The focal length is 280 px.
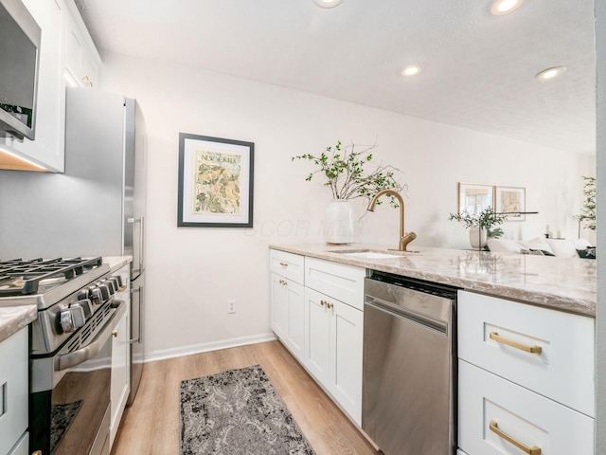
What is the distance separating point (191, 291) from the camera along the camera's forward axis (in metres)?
2.39

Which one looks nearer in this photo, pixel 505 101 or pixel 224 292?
pixel 224 292

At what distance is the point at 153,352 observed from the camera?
2270mm

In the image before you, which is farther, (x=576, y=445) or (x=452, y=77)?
(x=452, y=77)

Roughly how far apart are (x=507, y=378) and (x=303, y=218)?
2186 millimetres

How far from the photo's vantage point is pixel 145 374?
2033mm

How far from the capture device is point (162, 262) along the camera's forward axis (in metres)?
2.30

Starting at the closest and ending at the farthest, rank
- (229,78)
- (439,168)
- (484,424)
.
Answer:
(484,424) → (229,78) → (439,168)

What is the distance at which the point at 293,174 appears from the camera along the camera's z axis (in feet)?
9.15

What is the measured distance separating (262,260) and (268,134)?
120 cm

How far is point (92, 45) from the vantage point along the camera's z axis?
1.94 metres

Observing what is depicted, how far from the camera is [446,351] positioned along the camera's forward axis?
93 cm

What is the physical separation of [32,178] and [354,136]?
8.84 ft

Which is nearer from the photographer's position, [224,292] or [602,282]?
[602,282]

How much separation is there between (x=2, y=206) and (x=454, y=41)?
9.76 feet

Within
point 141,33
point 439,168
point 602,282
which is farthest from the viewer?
point 439,168

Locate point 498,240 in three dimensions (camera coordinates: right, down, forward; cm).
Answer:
(267, 17, 385)

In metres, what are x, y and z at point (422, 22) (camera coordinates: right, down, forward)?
(0.79, -1.36, 1.87)

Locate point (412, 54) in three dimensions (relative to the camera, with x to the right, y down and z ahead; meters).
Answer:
(0.86, -1.36, 2.21)

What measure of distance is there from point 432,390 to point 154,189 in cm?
228

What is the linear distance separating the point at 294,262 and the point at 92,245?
1242mm

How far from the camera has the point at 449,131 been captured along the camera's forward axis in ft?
12.4

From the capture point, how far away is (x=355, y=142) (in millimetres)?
3135
